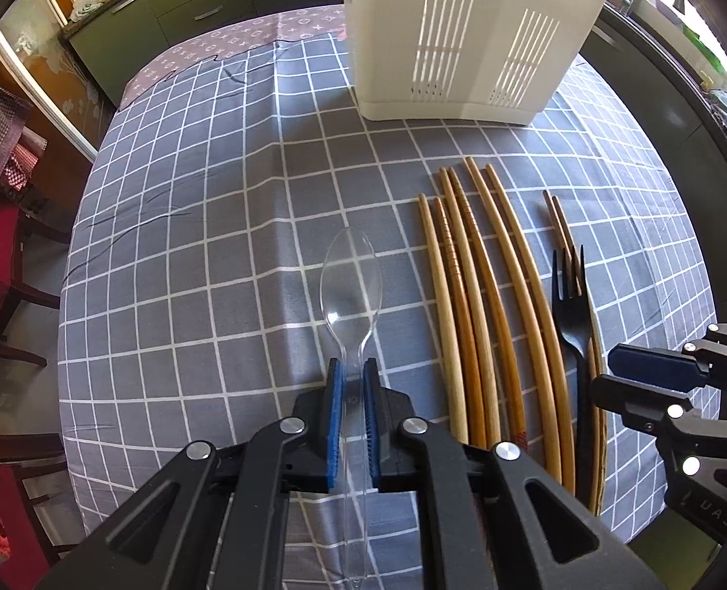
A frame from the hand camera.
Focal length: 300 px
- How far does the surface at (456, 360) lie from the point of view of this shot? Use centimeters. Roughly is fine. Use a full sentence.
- Relative to the camera, the surface at (456, 360) sits at a depth of 13 cm.
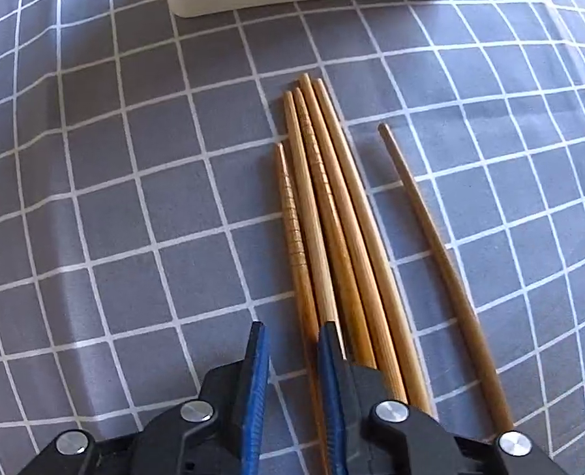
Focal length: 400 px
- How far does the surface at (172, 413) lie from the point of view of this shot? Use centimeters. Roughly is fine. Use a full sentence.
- Relative to the camera, the surface at (172, 413) sits at a depth of 8 cm.
